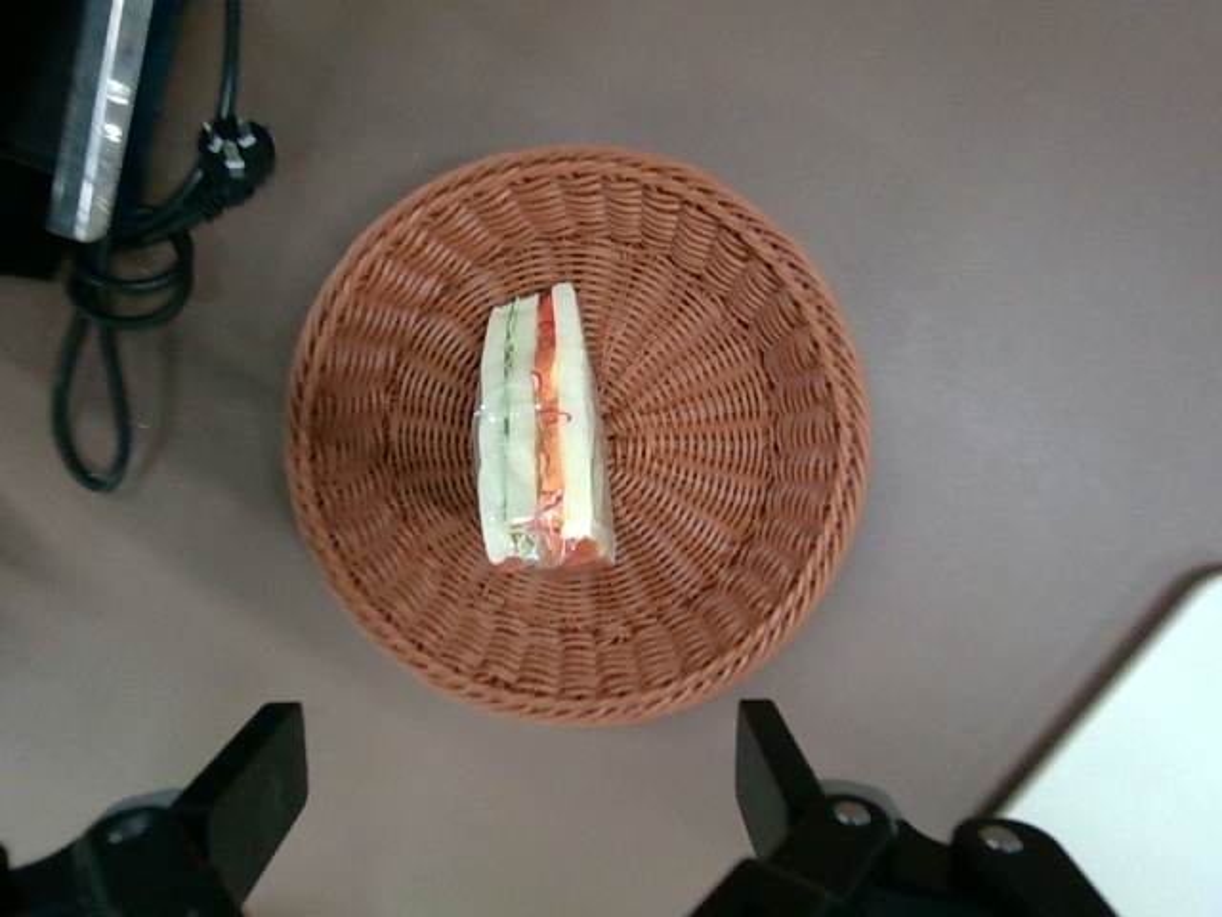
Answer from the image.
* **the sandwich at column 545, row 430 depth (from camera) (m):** 0.329
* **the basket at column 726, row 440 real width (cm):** 29.3
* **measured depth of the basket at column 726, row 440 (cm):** 40.4
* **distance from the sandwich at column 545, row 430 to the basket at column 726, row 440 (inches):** 4.7
